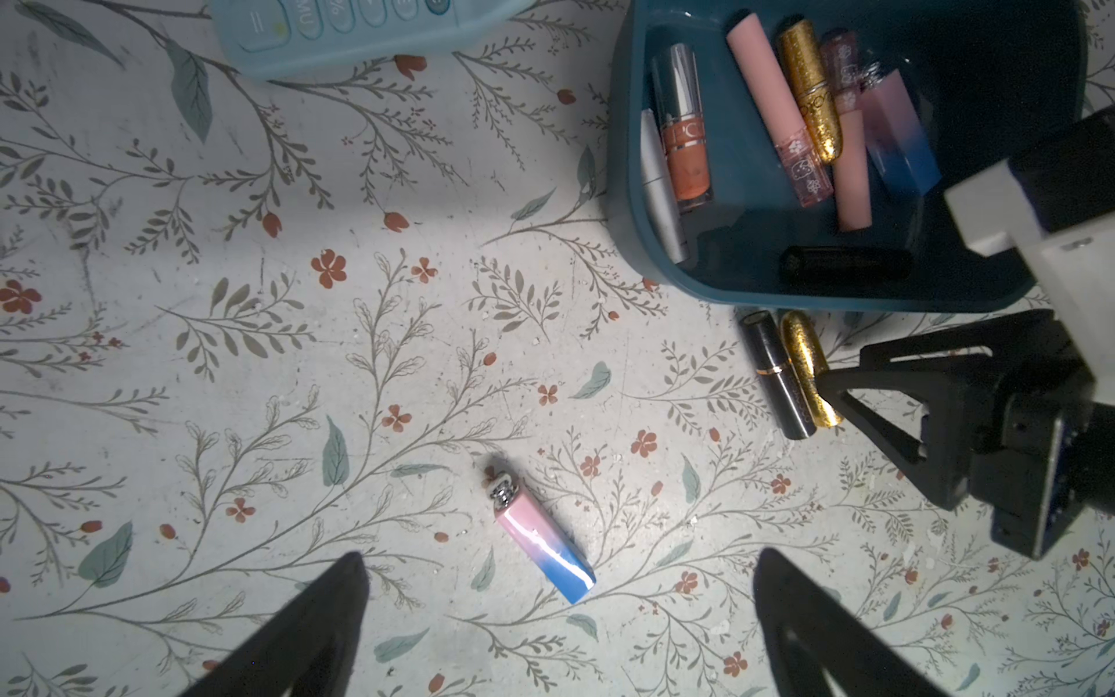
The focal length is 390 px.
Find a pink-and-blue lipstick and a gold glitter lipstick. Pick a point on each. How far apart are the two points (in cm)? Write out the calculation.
Pink-and-blue lipstick: at (542, 543), depth ≈ 21.3 cm
Gold glitter lipstick: at (807, 369), depth ≈ 23.3 cm
Offset in the image plane ≈ 18.0 cm
Depth offset = 23.3 - 21.3 = 2.0 cm
Distance = √(offset in the image plane² + depth offset²) = √(18.0² + 2.0²) = 18.1 cm
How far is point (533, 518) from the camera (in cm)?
21.1
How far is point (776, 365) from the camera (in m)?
0.232
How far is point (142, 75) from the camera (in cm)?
17.4
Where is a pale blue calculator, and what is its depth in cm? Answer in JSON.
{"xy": [362, 31], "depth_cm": 17.2}
